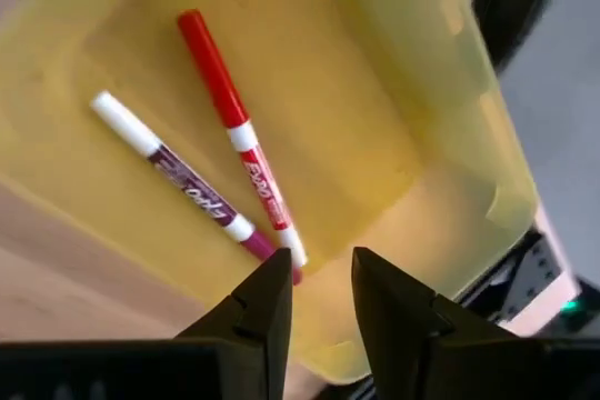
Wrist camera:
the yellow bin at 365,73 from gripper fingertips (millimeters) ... 115
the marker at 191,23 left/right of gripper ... left
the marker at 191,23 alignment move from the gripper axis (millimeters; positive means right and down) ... -48, -71
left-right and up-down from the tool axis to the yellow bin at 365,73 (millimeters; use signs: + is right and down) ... 28, -52
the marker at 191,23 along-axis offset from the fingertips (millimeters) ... 58
